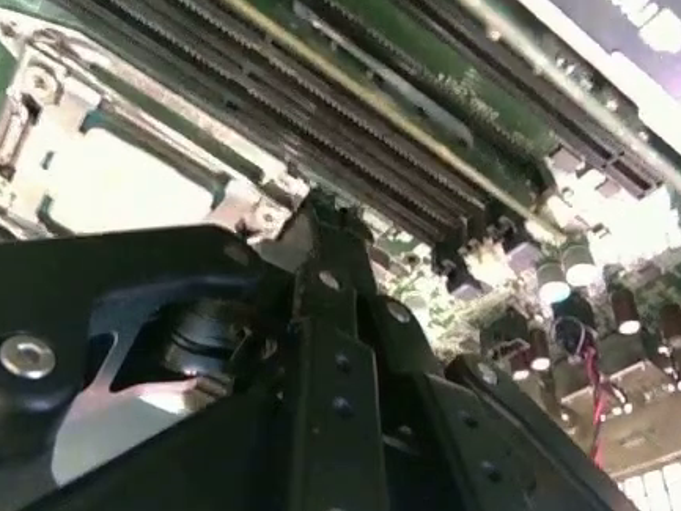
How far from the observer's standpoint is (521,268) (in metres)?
0.167

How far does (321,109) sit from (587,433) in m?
0.136

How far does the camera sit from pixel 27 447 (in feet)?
0.217

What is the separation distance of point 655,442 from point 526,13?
163 mm

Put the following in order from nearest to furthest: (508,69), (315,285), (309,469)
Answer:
(309,469) < (315,285) < (508,69)

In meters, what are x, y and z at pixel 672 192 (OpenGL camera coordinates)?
(0.084, 0.016, -0.166)

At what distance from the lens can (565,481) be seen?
0.320 feet

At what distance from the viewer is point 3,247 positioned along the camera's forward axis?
0.080m

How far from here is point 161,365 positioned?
0.105 meters

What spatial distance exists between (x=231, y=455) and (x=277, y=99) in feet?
0.336

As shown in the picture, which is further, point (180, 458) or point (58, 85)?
point (58, 85)

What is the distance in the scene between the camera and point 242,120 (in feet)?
0.525

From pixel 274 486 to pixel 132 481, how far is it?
0.015m

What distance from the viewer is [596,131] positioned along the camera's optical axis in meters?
0.143

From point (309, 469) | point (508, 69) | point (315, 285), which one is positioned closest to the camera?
point (309, 469)

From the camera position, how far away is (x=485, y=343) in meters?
0.207

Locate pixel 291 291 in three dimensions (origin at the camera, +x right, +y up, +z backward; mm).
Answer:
(-9, -7, -116)

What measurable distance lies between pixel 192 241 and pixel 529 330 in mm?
130

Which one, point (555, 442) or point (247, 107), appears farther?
point (247, 107)

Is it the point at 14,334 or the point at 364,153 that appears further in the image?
the point at 364,153

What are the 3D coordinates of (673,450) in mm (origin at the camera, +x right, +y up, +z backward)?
(95, -56, -185)

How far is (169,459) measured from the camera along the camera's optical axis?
0.224ft
